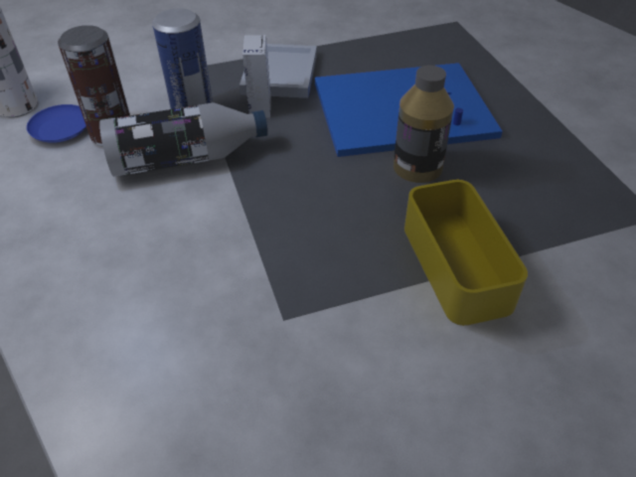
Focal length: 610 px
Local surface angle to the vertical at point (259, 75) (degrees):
0 deg
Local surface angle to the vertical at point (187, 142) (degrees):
22 deg
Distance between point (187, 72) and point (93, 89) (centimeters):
10.5 centimetres
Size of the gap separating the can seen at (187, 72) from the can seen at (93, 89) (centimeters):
4.9 centimetres
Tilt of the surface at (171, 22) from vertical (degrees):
89 deg
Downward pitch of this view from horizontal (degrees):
46 deg
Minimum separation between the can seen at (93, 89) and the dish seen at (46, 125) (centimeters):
0.5 centimetres
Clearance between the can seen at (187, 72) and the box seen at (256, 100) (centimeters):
4.5 centimetres
